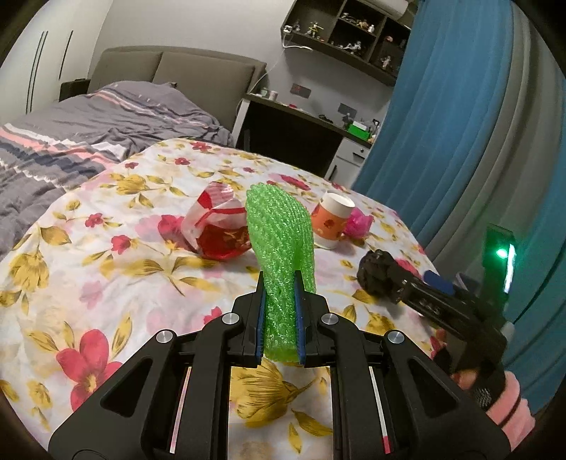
Which is further into the scene, the black bag at pixel x=371, y=272 or the flowered tablecloth at pixel x=105, y=283?
[A] the flowered tablecloth
[B] the black bag
B
please estimate depth for point x=370, y=262
[A] 51 centimetres
[B] 28 centimetres
B
Is the separation between point x=114, y=304 and the camera under 6.5 centimetres?
[A] Yes
[B] No
B
